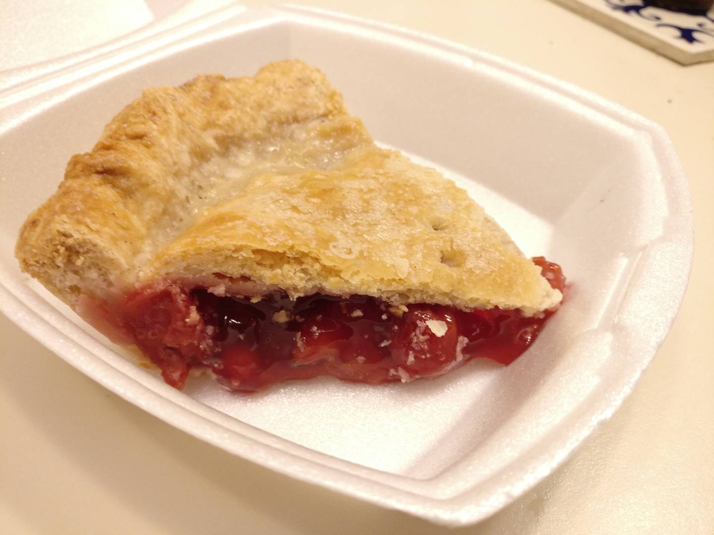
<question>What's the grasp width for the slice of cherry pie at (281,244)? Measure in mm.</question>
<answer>72 millimeters</answer>
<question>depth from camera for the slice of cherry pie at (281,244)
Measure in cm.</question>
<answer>14.2 centimeters</answer>
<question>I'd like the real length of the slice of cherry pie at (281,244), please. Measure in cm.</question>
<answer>11.5 centimeters</answer>
